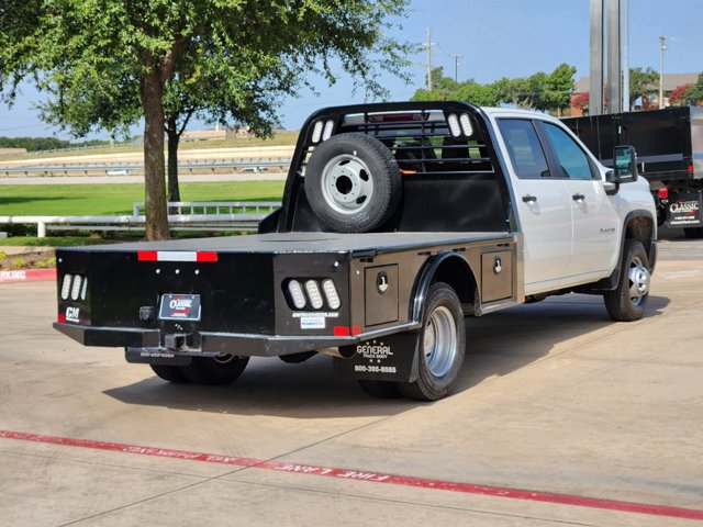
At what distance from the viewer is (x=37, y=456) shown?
6.89 meters

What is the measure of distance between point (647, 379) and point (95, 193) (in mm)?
51111

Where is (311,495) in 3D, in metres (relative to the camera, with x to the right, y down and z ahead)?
(-0.21, 1.21, 5.93)

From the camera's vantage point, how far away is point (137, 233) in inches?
1085

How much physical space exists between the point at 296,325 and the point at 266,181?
58.2m

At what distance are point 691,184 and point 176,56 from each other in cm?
1049

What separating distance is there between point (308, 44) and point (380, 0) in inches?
65.9

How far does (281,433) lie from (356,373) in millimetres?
739

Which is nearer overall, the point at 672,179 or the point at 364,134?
the point at 364,134

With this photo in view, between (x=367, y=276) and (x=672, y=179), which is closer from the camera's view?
(x=367, y=276)

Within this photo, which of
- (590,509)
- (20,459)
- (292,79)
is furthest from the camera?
(292,79)

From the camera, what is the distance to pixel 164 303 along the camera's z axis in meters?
7.75

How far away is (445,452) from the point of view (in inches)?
266

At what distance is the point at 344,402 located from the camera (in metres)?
8.38

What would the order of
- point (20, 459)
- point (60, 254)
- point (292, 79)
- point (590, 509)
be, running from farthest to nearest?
point (292, 79)
point (60, 254)
point (20, 459)
point (590, 509)

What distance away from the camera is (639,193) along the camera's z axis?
1216 centimetres

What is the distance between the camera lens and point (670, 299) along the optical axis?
45.4 feet

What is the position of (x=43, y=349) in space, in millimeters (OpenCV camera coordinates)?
(-2972, 832, 10984)

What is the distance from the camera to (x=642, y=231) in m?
12.3

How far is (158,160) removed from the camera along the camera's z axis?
2195cm

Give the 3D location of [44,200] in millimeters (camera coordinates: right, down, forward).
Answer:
(-13387, -2754, 49656)

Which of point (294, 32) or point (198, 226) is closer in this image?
point (294, 32)

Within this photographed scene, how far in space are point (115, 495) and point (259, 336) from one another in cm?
167
